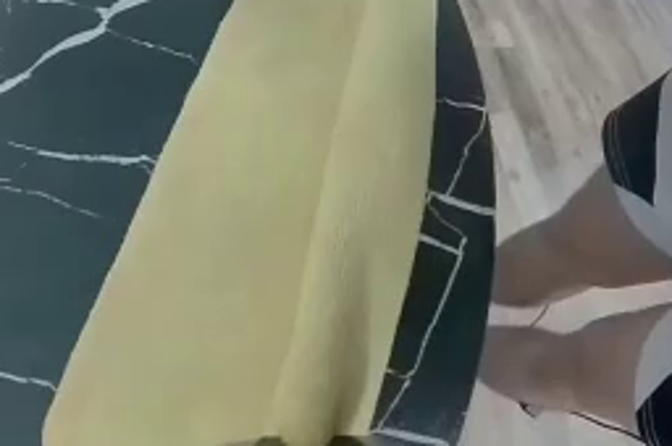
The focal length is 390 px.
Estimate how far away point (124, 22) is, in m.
0.151
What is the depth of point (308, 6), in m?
0.155
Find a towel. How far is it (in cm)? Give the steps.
Location: (290, 190)
Endpoints: (134, 216), (409, 275)
Size in pixels = √((409 - 134)² + (275 - 216)²) = 281 px
True size ≈ 9.8 cm
Depth = focal length × true size / size in pixels = 390 × 9.8 / 281 = 13.6 cm
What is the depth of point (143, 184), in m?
0.135
